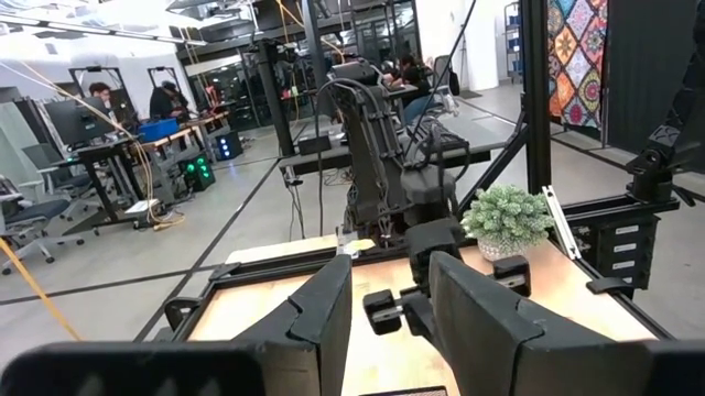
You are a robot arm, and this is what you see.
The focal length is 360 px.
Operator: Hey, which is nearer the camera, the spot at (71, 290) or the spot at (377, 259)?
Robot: The spot at (377, 259)
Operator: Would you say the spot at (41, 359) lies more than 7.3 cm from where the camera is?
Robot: No
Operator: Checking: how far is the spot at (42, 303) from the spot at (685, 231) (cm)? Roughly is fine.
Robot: 448 cm
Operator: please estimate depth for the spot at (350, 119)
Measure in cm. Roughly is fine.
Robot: 62 cm
